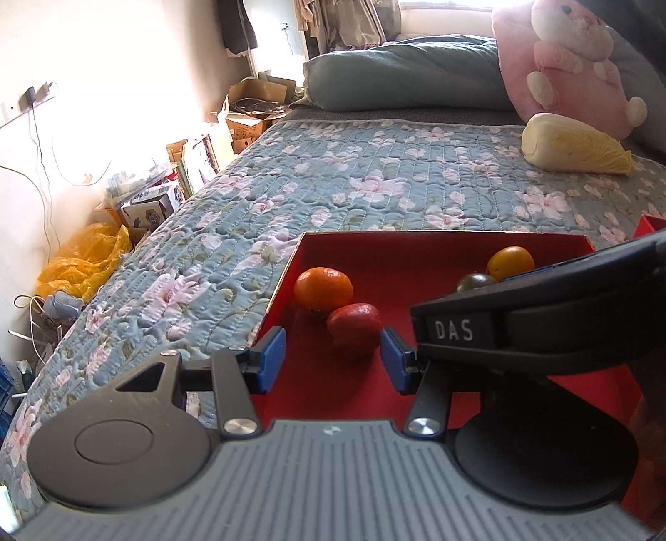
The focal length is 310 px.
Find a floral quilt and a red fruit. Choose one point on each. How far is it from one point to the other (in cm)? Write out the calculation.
Floral quilt: at (375, 175), depth ≈ 38.0 cm
Red fruit: at (354, 329), depth ≈ 17.7 cm
Offset in the image plane ≈ 15.4 cm
Depth offset = 38.0 - 17.7 = 20.3 cm
Distance = √(offset in the image plane² + depth offset²) = √(15.4² + 20.3²) = 25.5 cm
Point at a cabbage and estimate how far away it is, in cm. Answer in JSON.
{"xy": [575, 146], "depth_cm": 30.7}
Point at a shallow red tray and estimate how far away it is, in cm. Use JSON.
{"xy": [416, 246], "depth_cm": 23.3}
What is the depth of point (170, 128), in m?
1.374
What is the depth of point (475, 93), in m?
0.550
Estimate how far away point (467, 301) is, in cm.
7.6
